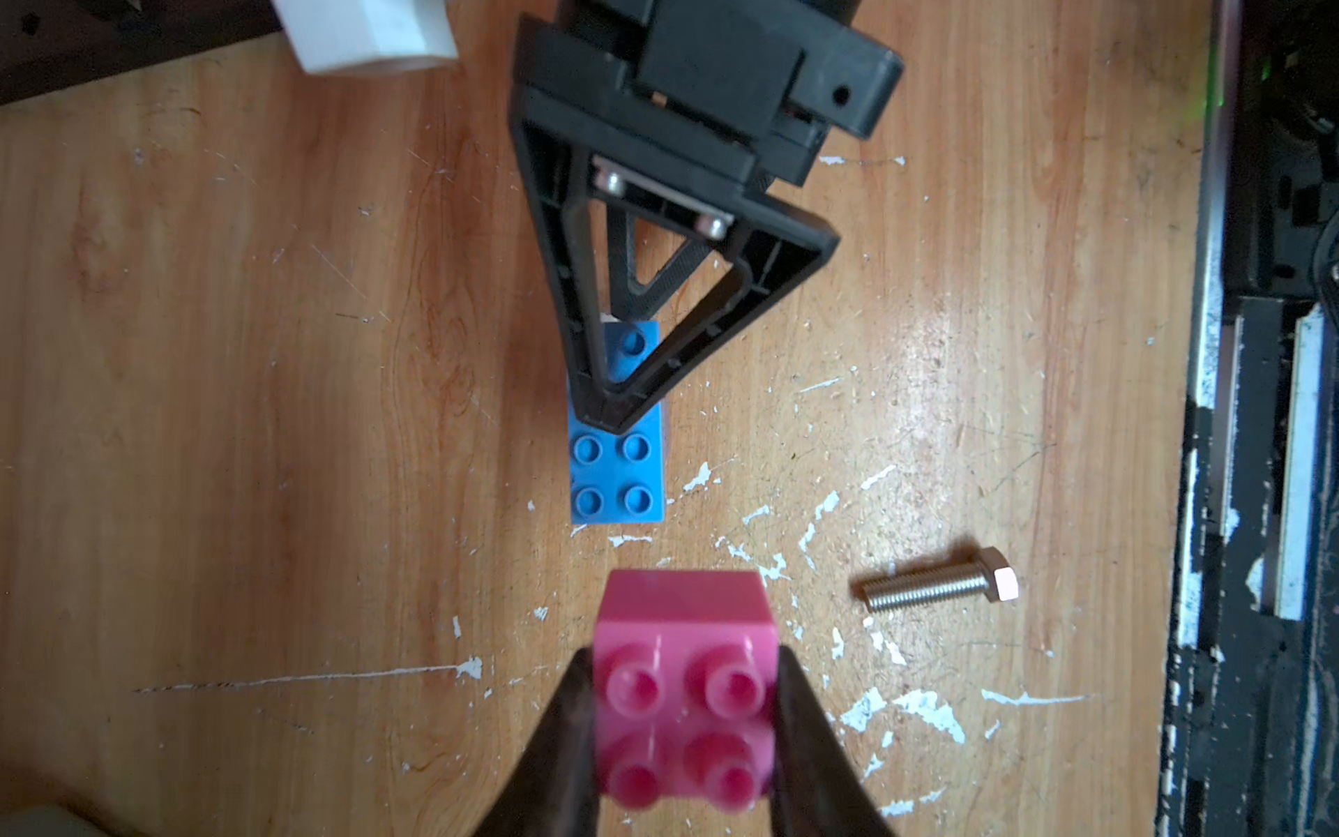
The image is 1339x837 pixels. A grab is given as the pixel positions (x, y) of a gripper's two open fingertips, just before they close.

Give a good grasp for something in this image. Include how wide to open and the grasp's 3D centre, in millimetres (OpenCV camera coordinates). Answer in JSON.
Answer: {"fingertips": [[916, 544], [938, 619]], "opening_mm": 35, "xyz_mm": [121, 80, 227]}

